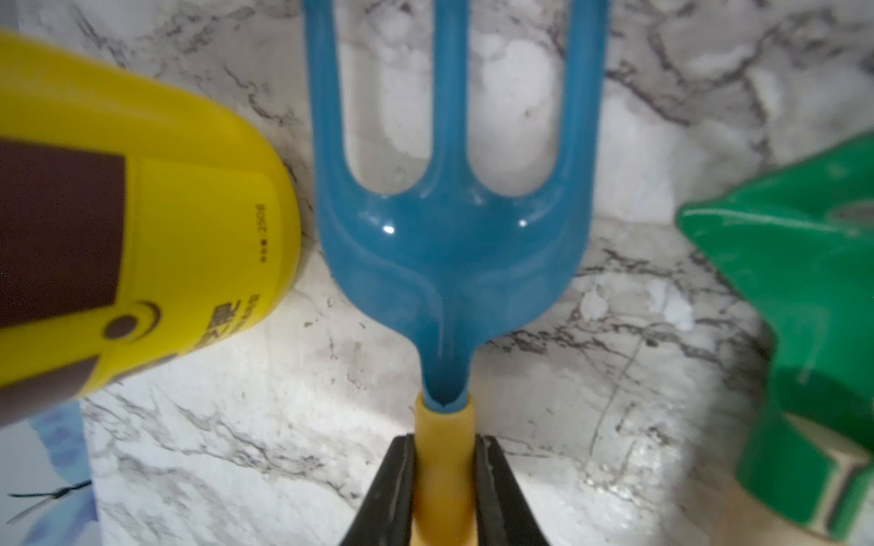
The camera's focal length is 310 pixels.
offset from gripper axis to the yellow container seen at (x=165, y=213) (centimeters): left: 6 and up: 7
